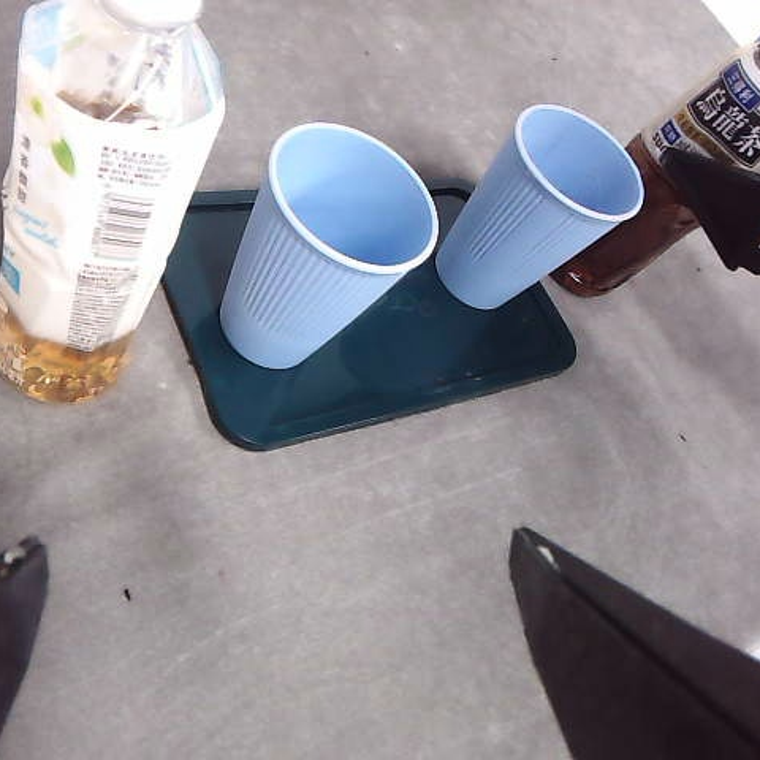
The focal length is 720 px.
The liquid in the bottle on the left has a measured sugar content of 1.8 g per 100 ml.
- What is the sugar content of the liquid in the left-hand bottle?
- 1.8 g per 100 ml
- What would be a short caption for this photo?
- Drinks set out on a grey surface
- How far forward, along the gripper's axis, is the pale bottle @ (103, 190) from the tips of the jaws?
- ~12.2 cm.
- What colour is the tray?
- The tray is a dark teal.
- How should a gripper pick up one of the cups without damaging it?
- Grip it gently around its ribbed sides so that it isn't squashed.
